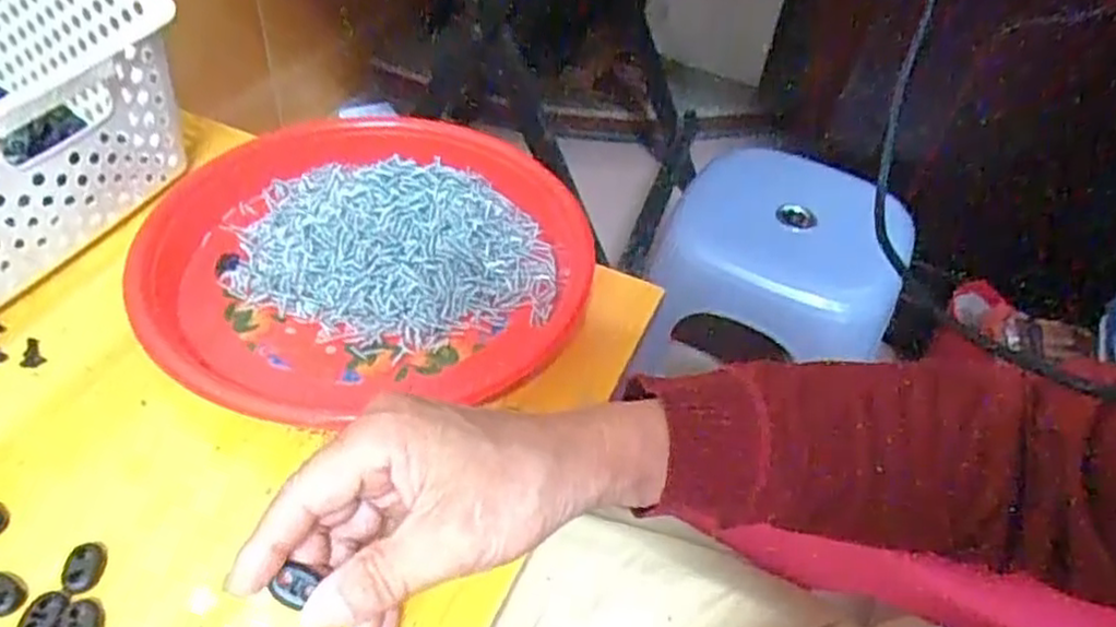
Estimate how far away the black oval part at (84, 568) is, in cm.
33.0
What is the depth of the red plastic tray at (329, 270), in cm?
46.3
